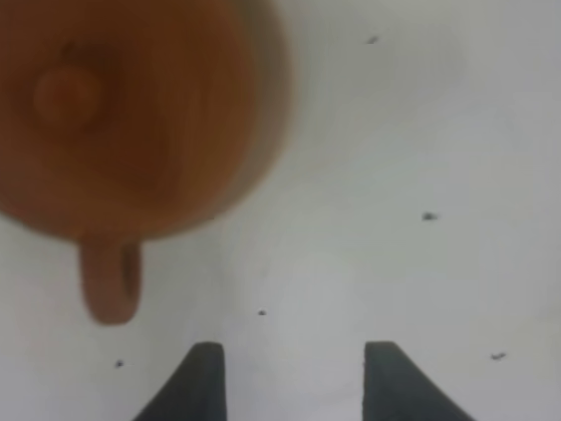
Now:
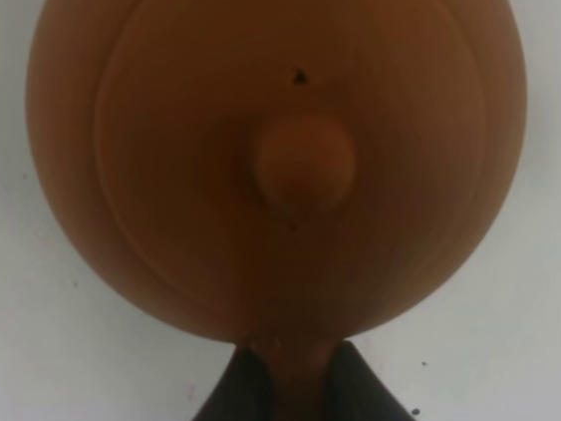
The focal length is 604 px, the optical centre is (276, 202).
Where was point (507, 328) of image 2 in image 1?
[335, 240]
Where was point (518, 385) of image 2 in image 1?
[348, 286]
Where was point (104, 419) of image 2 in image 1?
[32, 320]
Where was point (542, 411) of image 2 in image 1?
[368, 307]
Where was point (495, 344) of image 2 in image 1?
[327, 253]
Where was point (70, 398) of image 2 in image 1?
[5, 303]
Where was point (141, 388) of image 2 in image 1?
[61, 294]
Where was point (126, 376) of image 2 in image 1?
[48, 284]
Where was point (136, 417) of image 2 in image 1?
[57, 318]
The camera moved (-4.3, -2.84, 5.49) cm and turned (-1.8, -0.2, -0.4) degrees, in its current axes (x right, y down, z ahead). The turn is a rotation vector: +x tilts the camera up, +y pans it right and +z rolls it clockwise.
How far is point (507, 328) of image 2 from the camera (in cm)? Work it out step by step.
Match in image 1: (335, 240)
Lens distortion: small
Corrected for the turn = (335, 240) rotated by (1.8, 0.2, 0.4) degrees = (337, 221)
Shift in x = 337 - 507 = -170 px
Pixels from centre = 337 - 276 = 61 px
Depth = (focal length · move right - pixels from centre · move ahead) / shift = (604 · (-4.3) - 61 · 5.49) / (-170) = (-2597.2 - 334.89) / (-170) = -2932.09 / (-170) = 17.2 cm
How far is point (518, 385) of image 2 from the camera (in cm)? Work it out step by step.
Match in image 1: (348, 286)
Lens distortion: small
Corrected for the turn = (348, 286) rotated by (1.8, 0.2, 0.4) degrees = (349, 267)
Shift in x = 349 - 518 = -169 px
Pixels from centre = 349 - 276 = 73 px
Depth = (focal length · move right - pixels from centre · move ahead) / shift = (604 · (-4.3) - 73 · 5.49) / (-169) = (-2597.2 - 400.77) / (-169) = -2997.97 / (-169) = 17.7 cm
